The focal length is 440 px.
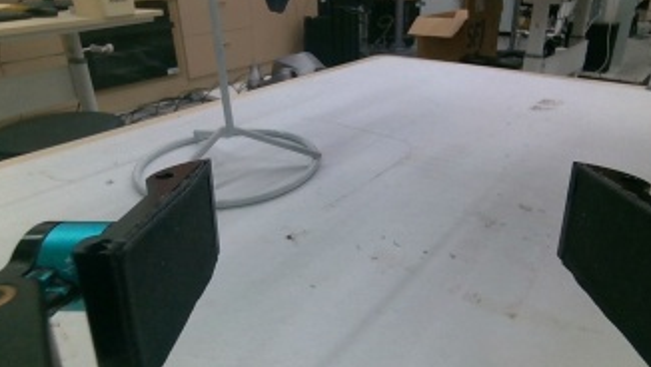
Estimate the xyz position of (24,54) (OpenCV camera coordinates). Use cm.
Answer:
(-140.2, -60.3, 205.3)

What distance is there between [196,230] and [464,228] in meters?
0.193

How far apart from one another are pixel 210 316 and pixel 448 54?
2229 millimetres

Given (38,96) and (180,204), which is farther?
(38,96)

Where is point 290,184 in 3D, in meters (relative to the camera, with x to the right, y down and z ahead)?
(-0.023, 0.000, 0.296)

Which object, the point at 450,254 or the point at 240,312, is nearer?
the point at 240,312

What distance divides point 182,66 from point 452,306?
2895 mm

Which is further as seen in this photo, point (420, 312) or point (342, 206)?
point (342, 206)

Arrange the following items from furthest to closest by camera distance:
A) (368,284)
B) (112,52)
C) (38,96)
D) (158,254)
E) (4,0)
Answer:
(112,52), (4,0), (38,96), (368,284), (158,254)

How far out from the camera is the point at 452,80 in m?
0.558

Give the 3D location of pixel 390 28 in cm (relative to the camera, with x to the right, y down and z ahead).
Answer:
(53.6, -127.3, 348.8)

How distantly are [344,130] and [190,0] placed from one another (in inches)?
105.25

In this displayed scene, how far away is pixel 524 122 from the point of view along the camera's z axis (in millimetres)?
409

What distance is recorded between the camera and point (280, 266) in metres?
0.223

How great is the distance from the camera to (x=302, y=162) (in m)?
0.337

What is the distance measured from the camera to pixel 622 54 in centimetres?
303.5

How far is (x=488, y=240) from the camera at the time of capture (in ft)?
0.777

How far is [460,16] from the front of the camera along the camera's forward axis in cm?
218.3

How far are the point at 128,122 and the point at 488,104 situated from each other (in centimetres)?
235.6

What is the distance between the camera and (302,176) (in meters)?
0.306

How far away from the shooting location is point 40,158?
0.358 metres

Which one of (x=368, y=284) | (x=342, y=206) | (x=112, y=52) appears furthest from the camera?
(x=112, y=52)

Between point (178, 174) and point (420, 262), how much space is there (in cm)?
15.7
